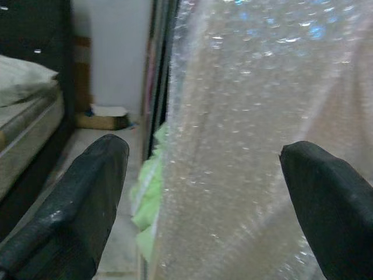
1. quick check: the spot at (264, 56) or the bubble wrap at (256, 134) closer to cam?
the spot at (264, 56)
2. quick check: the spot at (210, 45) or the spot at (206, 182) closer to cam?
the spot at (210, 45)
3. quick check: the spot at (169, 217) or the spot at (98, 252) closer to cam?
the spot at (98, 252)
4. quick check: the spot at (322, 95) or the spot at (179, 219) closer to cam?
the spot at (322, 95)
